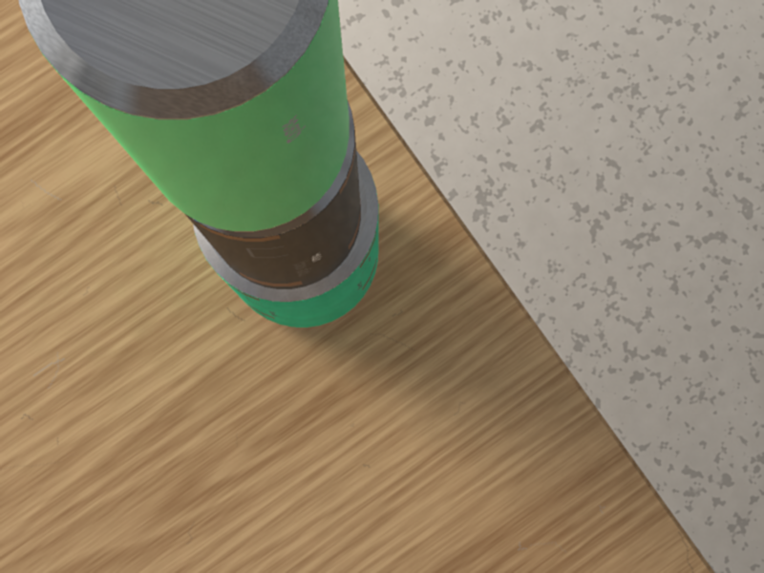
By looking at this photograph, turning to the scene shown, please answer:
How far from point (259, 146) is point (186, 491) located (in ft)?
1.198

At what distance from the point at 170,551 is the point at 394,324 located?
13.7cm

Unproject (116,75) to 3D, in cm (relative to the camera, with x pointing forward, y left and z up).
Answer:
(23.0, 4.3, 3.4)

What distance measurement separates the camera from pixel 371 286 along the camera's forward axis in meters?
0.619

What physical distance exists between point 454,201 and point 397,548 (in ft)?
2.355

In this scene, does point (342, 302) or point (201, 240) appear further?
point (342, 302)

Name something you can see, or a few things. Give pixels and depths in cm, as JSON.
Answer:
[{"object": "can", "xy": [211, 96], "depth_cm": 23.2}]

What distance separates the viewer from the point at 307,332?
61.7cm

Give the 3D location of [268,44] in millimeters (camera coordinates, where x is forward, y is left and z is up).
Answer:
(231, 18, 39)

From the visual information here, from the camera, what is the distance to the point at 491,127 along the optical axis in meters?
1.305

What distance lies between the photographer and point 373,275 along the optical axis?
1.995 ft

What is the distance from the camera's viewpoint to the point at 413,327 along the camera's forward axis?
0.617m

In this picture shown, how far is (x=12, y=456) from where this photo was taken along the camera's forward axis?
2.005 ft

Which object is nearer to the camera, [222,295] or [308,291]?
[308,291]

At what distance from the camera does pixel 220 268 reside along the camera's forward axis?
0.499 metres

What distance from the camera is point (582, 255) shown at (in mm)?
1292

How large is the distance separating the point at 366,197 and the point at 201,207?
0.178 metres

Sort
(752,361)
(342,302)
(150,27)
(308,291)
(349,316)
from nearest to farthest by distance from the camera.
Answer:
(150,27), (308,291), (342,302), (349,316), (752,361)
